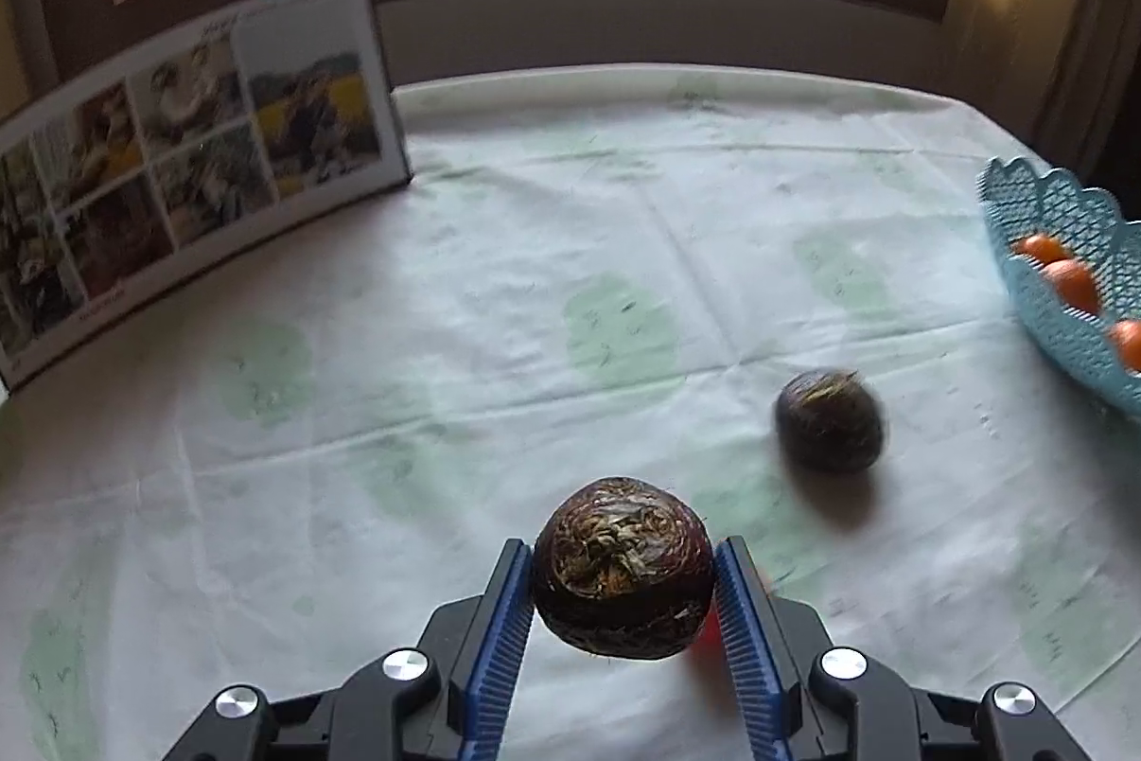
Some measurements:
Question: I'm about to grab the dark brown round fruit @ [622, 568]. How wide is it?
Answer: 3.6cm.

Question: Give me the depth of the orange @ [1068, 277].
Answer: 21.3cm.

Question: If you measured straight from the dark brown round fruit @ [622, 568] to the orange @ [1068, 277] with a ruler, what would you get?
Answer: 25.5cm.

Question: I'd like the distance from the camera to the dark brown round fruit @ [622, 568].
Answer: 10.5cm.

